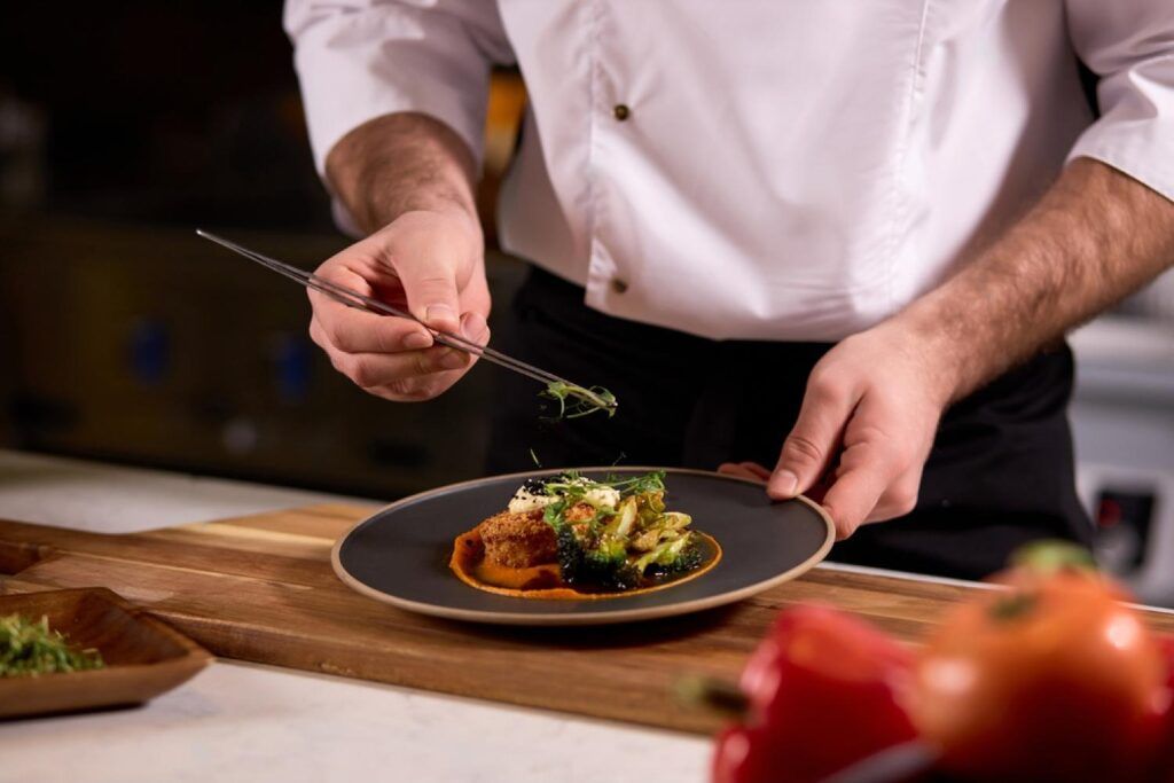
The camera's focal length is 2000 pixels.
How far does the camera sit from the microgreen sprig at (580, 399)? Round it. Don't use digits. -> one hundred twenty-six centimetres
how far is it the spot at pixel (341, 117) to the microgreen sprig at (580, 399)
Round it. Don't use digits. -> twenty-eight centimetres
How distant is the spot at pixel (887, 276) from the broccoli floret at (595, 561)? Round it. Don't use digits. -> thirty-two centimetres
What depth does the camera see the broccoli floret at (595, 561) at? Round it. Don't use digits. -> one hundred four centimetres
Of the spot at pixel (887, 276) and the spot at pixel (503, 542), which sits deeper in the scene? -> the spot at pixel (887, 276)
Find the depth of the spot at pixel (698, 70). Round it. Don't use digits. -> one hundred twenty-three centimetres
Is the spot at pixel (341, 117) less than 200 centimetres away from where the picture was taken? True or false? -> true
